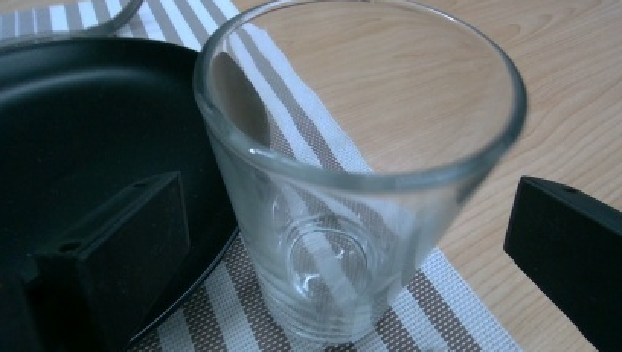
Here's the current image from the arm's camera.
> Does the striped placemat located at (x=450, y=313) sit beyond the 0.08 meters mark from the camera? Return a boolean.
True
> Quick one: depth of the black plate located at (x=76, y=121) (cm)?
That's 20.2 centimeters.
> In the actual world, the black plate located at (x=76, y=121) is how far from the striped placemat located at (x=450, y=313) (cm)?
Straight line: 23.1 centimeters.
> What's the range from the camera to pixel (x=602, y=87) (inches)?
I'd say 9.7 inches.
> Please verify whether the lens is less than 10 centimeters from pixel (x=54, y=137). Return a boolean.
False
